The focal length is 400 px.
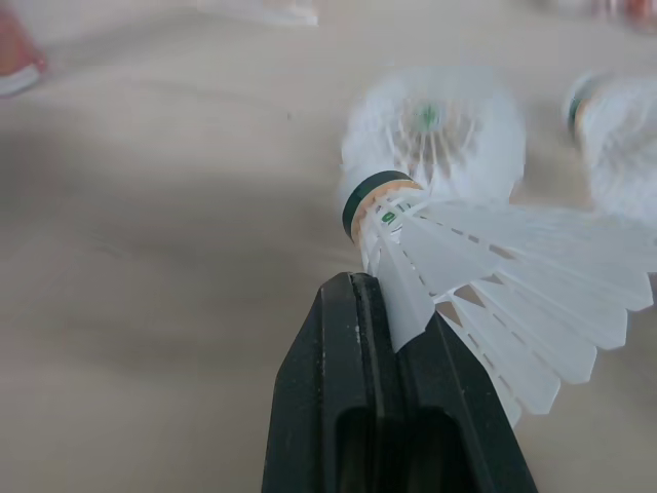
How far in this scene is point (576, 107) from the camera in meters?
0.195

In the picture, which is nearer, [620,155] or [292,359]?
[292,359]

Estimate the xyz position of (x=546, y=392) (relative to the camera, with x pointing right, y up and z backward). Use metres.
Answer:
(0.050, -0.034, -0.092)

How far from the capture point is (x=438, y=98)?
0.160 metres

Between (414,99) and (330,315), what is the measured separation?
0.390 ft

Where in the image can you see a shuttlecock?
(473, 258)

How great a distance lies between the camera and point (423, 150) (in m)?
0.157

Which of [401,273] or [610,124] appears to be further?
[610,124]

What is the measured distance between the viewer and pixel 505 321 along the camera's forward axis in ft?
0.326

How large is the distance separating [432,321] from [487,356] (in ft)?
0.124

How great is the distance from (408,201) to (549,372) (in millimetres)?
54

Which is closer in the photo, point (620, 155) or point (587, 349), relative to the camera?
point (587, 349)

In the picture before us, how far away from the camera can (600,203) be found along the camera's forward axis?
6.74 inches

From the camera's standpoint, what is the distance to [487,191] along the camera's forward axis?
0.157m

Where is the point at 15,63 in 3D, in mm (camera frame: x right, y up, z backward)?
(-208, 122, -262)

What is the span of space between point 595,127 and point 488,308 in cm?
12.7

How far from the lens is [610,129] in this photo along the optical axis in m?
0.170

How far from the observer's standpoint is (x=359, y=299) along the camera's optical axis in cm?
7.6
